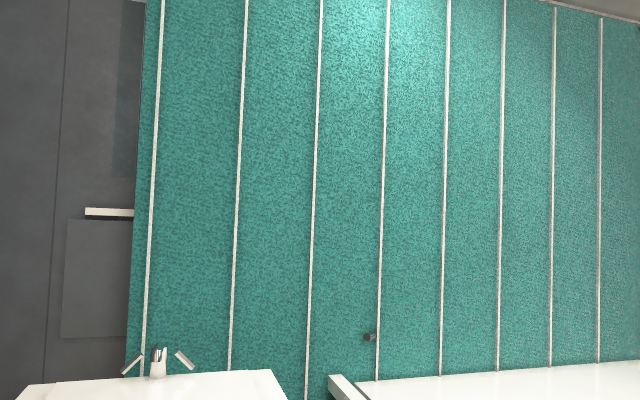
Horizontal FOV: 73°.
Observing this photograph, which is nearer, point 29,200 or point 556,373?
point 29,200

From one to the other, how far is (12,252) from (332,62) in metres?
1.514

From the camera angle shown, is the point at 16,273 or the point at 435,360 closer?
the point at 16,273

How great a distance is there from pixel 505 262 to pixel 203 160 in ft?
4.964

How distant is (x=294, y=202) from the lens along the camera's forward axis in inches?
71.56

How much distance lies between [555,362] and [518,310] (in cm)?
35.9

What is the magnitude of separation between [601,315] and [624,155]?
2.914 ft

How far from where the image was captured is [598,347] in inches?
89.59

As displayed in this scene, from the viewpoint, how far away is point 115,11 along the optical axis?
184.4cm

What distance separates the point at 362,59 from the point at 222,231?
97.4 centimetres

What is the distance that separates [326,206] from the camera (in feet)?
6.103

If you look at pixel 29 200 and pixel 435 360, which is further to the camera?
pixel 435 360

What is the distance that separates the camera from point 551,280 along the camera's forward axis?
7.205 ft

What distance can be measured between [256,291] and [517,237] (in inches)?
52.03

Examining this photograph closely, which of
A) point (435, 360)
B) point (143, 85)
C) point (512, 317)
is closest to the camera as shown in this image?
point (143, 85)

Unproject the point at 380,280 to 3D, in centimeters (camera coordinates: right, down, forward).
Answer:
(26.7, 35.6, 190.9)

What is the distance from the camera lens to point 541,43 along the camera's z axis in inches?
88.43

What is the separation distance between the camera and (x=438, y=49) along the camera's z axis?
2.056 m

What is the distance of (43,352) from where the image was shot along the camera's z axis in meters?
1.722

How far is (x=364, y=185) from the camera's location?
1.917 metres

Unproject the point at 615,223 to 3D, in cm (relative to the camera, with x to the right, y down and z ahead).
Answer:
(161.5, 12.8, 236.1)

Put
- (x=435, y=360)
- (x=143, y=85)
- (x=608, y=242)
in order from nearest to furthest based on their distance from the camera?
(x=143, y=85) < (x=435, y=360) < (x=608, y=242)

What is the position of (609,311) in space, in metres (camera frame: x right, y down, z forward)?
(1.559, 0.600, 2.327)
